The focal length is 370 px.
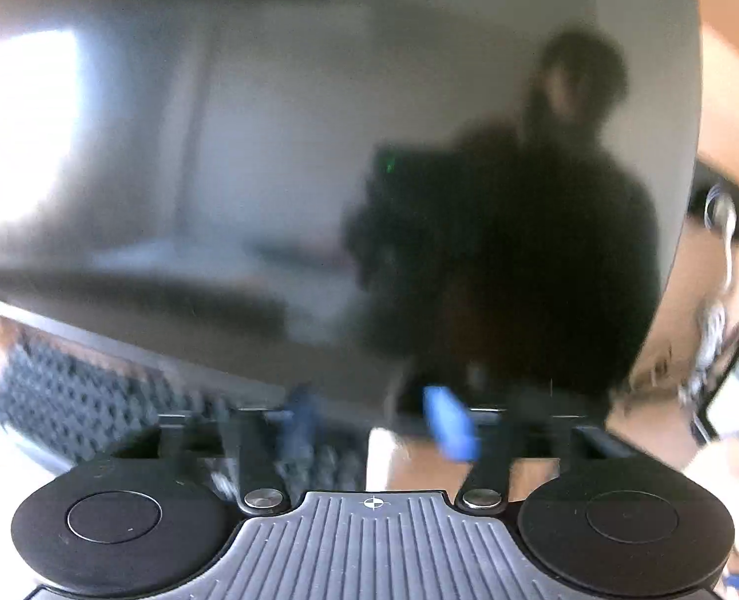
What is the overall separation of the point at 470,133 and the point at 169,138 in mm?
206

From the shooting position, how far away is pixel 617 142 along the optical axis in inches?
6.97

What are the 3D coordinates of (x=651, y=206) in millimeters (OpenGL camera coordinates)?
(188, 62, -185)

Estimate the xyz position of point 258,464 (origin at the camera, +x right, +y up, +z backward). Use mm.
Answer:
(-24, -36, -71)

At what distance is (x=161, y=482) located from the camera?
5.8 cm

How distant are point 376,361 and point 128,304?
0.224 meters

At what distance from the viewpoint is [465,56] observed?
0.177 m

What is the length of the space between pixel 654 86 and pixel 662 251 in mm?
115

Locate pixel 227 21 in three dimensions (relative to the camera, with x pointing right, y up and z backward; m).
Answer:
(-0.097, 0.189, -0.182)

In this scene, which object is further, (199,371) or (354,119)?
(199,371)

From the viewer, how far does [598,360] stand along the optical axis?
0.226m

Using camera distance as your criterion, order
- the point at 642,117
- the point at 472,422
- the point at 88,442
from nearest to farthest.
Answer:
the point at 472,422, the point at 642,117, the point at 88,442

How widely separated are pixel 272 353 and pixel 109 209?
18.8 centimetres

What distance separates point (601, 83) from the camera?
6.50 inches

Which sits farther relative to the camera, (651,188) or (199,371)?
(199,371)

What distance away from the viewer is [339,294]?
245mm

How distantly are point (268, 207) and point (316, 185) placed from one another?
1.40 inches

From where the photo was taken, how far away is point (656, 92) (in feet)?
0.515

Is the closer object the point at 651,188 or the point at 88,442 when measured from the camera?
the point at 651,188

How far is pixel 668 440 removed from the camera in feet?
1.263

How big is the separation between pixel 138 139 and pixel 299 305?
183 millimetres

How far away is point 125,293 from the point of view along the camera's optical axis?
0.273 metres

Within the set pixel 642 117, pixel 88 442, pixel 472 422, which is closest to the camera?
pixel 472 422
